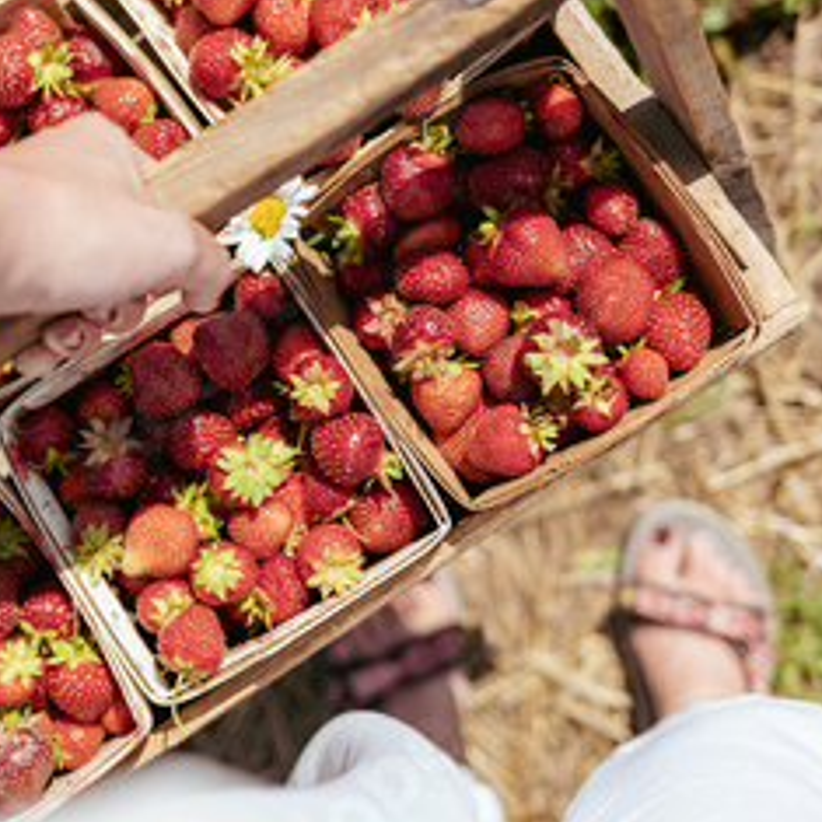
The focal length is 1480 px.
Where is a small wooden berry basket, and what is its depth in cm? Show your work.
Location: (666, 208)
Edges: (327, 337), (729, 257)
Size in pixels = √((729 − 327)² + (337 − 257)²) = 410 px
Physical size ≈ 15.0 cm
Depth = focal length × physical size / size in pixels = 1480 × 15.0 / 410 = 54.1 cm
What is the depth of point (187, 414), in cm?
55.3
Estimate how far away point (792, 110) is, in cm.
73.5
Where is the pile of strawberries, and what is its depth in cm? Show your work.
Location: (222, 477)
Edges: (22, 463), (400, 470)
Size in pixels = √((400 − 22)² + (470 − 463)²) = 378 px
Physical size ≈ 14.1 cm
Depth = focal length × physical size / size in pixels = 1480 × 14.1 / 378 = 55.2 cm
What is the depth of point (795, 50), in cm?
73.5
